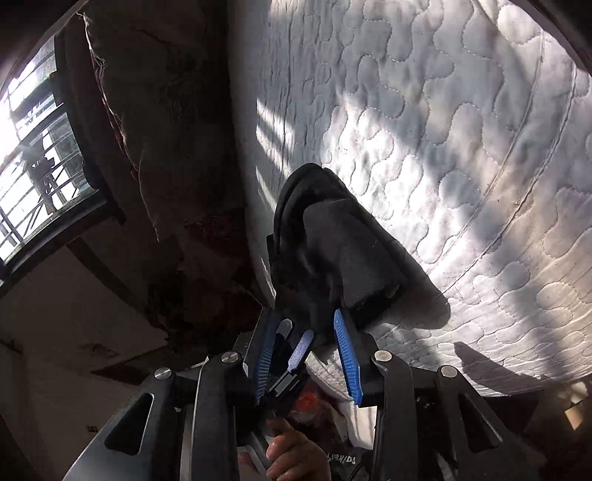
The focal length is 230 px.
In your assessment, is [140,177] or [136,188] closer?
[140,177]

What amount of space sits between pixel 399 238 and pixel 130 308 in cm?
150.8

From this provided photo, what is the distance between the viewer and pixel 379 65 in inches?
3.35

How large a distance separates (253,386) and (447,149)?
122mm

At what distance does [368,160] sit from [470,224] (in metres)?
0.073

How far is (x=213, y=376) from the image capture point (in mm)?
68

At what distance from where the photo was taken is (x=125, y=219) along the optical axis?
2.463ft

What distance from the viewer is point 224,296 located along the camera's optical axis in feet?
3.700

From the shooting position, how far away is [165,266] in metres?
1.043

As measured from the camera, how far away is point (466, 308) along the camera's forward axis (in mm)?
104

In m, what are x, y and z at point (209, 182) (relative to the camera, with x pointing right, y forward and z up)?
(-0.213, 0.481, 0.165)

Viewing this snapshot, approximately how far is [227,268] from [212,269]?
0.259 ft

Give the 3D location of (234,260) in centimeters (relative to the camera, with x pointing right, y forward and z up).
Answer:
(-25.7, 84.3, -2.6)

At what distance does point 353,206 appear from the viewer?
5.84 inches

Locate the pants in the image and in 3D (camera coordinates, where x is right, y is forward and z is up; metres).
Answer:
[344,252], at (0.025, 0.133, 0.001)

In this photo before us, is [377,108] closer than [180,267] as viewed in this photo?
Yes

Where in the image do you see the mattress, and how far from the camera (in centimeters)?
(463, 148), 6.9 centimeters

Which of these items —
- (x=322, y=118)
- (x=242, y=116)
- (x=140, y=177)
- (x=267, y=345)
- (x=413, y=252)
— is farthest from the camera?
(x=140, y=177)

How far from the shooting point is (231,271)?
0.883 meters
